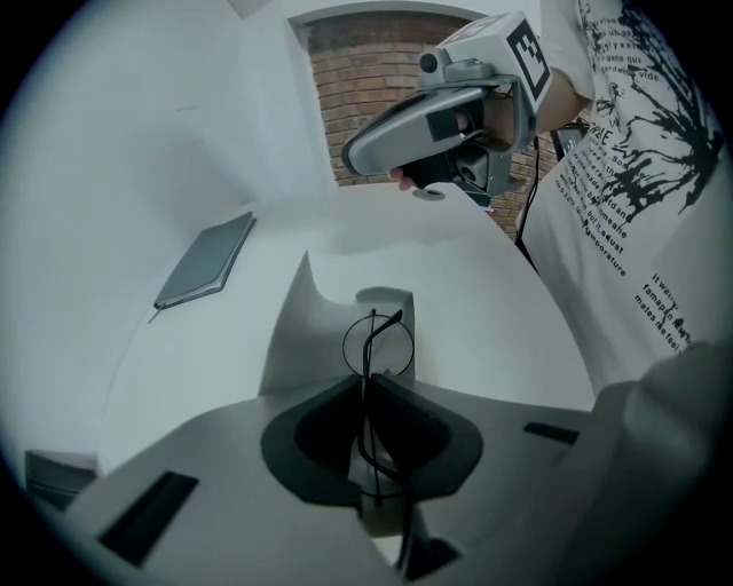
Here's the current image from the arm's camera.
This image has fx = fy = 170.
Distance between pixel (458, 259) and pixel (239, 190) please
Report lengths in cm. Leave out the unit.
63.5

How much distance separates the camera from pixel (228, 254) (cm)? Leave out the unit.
23.0

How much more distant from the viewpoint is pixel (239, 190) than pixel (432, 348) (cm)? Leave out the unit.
30.2

